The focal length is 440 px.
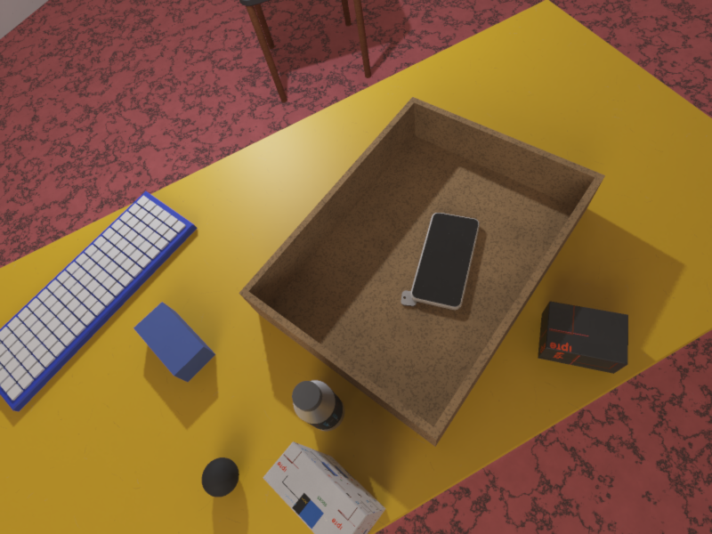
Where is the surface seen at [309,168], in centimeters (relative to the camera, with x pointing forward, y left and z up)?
(75.0, 7.9, 16.7)

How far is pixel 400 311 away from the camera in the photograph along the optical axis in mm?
607

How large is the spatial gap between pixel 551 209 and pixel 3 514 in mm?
840

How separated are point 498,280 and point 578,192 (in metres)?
0.167

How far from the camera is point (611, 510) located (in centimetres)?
109.2

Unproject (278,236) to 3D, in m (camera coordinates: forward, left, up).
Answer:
(0.697, 0.123, 0.048)

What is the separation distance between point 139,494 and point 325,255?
39.1 centimetres

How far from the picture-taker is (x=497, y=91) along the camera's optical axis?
768 mm

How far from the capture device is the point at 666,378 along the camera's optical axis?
3.966 ft

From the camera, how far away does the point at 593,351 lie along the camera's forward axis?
1.662ft

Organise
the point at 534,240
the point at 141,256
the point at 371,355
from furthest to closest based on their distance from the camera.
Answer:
the point at 141,256
the point at 534,240
the point at 371,355

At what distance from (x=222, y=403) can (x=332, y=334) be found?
172 mm

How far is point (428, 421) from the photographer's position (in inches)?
21.16

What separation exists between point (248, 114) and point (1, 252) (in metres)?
1.138

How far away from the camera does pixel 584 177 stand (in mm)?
586

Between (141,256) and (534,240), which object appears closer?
(534,240)

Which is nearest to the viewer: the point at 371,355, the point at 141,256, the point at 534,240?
the point at 371,355

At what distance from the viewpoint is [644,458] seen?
113.1 centimetres

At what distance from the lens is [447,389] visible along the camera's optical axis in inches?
21.70

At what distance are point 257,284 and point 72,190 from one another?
67.26 inches

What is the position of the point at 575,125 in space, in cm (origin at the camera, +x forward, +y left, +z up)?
(71.1, -35.3, 22.8)

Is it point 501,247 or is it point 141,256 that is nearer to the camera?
point 501,247
